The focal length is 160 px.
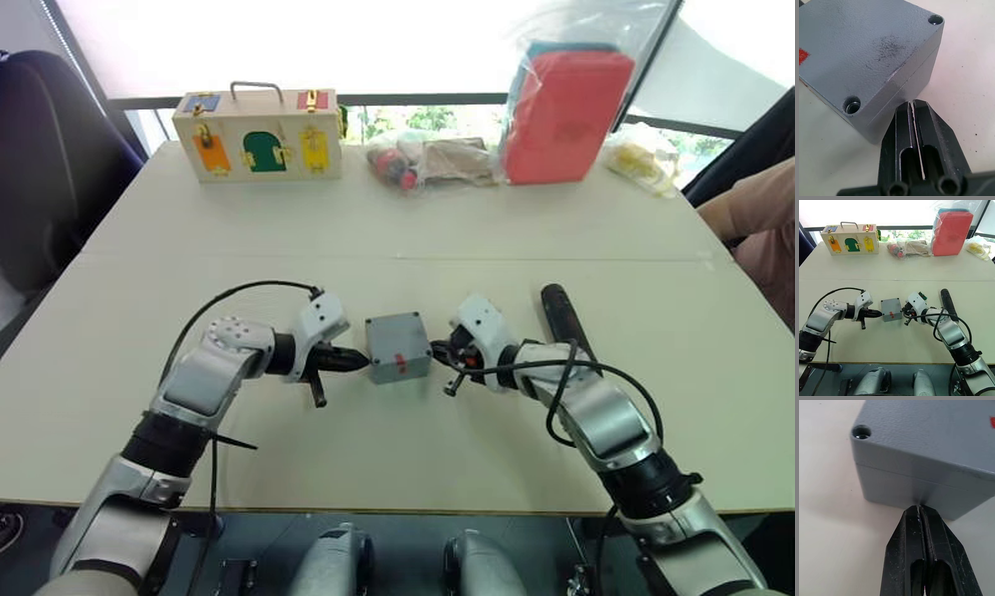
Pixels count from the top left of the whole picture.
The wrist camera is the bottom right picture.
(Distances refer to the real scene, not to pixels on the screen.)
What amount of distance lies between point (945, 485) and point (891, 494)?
31 millimetres

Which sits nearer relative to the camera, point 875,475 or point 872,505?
point 875,475

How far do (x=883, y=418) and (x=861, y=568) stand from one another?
7.6 cm

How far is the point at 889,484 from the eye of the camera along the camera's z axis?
8.0cm

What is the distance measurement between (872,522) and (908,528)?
38mm

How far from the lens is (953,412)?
7.3cm

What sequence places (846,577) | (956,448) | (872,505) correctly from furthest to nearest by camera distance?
(872,505), (846,577), (956,448)

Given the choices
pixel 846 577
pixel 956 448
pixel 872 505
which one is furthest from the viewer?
pixel 872 505

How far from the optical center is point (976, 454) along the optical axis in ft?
0.22

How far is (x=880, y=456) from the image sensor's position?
6.6cm

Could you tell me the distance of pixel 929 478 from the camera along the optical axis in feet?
0.24

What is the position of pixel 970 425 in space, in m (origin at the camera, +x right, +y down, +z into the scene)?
(0.034, -0.034, 0.072)

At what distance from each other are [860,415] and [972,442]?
0.05 m

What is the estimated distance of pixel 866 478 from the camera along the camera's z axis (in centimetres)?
7.8

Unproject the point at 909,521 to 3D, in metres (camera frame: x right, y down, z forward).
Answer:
(0.006, 0.011, 0.078)

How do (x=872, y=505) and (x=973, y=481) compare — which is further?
(x=872, y=505)

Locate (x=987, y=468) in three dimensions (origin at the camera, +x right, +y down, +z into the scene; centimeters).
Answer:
(3.7, -1.2, 6.3)

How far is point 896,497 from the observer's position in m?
0.09

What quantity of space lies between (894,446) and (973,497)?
47mm

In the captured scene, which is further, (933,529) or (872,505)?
(872,505)

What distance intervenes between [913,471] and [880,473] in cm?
1.5

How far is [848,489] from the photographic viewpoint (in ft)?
0.37

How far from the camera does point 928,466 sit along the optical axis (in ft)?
0.21
